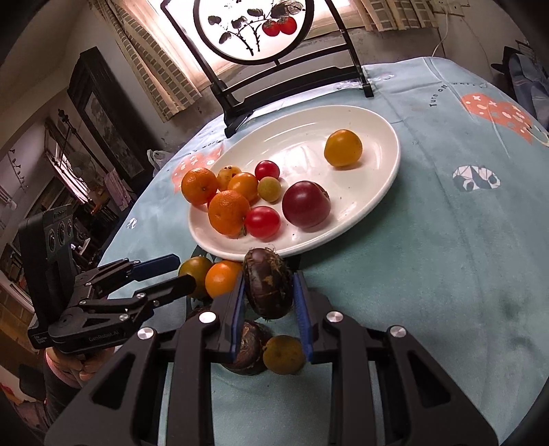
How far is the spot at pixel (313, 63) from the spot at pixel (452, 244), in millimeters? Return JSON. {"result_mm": 1072}
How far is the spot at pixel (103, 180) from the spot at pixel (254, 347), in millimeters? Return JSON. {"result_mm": 2394}
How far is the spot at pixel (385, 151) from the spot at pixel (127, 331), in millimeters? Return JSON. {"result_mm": 262}
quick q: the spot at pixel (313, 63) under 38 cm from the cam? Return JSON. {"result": false}
